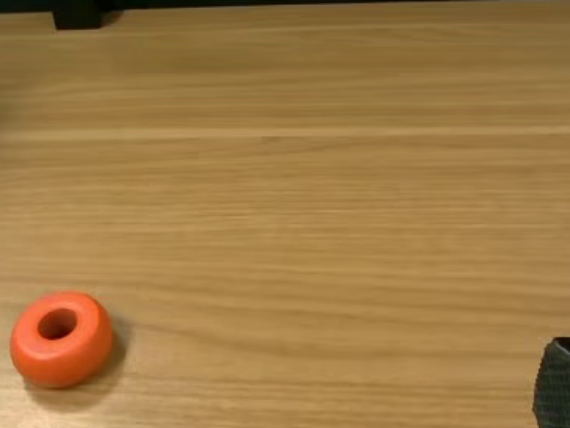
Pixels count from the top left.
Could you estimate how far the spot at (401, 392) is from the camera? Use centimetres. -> 26.4cm
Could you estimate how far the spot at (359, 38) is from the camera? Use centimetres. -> 52.9cm
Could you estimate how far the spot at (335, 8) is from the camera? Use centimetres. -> 58.2cm
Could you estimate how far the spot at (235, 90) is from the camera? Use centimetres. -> 46.3cm
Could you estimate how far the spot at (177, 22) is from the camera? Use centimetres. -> 56.6cm
